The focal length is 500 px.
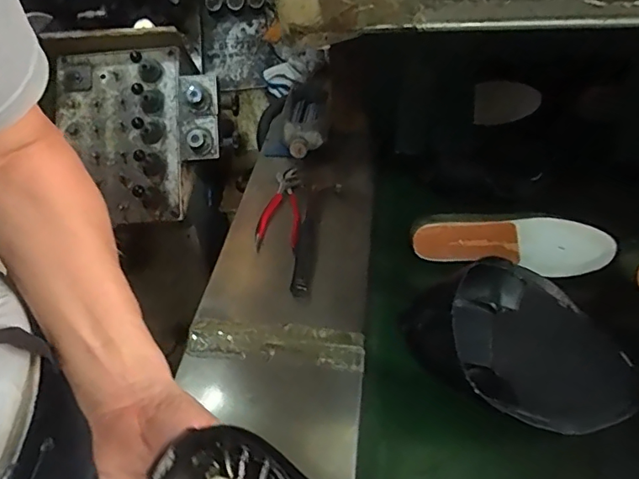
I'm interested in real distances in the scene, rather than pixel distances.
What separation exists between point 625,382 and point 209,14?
1144 millimetres

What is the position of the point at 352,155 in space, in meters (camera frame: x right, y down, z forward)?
(0.059, -0.154, 0.916)

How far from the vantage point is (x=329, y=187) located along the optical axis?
83.7 cm

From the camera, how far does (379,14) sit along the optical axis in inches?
16.53

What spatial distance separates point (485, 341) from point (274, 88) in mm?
721

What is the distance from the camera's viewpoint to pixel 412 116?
879 millimetres

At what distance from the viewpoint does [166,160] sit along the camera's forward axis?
0.925 m

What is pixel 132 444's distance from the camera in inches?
12.73

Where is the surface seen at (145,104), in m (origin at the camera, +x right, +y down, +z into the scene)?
(-0.343, -0.266, 0.950)

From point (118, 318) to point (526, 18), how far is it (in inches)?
15.91

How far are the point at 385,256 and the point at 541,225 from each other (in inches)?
9.33

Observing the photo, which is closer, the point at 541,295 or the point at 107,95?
the point at 541,295

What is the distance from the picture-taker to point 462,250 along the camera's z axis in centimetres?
73.9

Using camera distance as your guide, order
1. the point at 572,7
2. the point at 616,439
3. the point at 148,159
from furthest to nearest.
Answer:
the point at 148,159 → the point at 616,439 → the point at 572,7

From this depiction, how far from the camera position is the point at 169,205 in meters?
0.915

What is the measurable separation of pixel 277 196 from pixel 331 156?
0.144m

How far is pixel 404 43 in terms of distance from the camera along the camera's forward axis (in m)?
0.855

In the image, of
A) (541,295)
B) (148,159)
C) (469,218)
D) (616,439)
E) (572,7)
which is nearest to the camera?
(572,7)

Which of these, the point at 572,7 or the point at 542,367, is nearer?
the point at 572,7

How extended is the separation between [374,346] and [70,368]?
0.395 metres

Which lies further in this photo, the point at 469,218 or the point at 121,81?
the point at 121,81

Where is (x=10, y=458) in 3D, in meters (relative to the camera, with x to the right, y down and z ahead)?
(-0.199, 0.141, 0.319)

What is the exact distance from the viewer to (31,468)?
34.9cm
